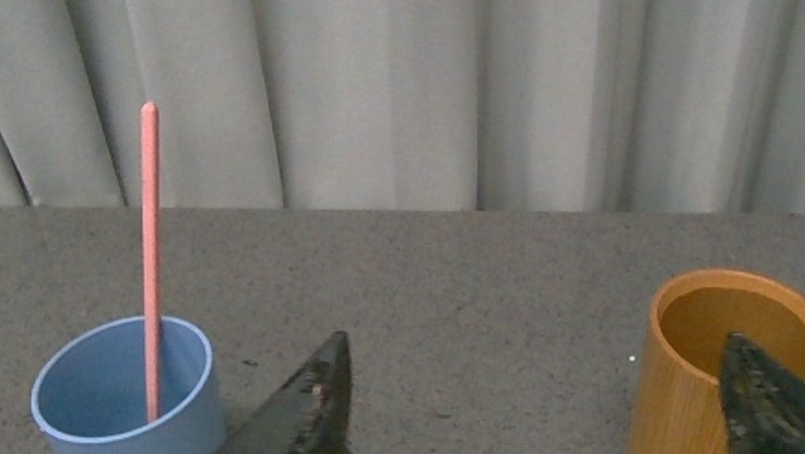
Distance from the claw tips to the pink chopstick is estimated at 29.4 cm.
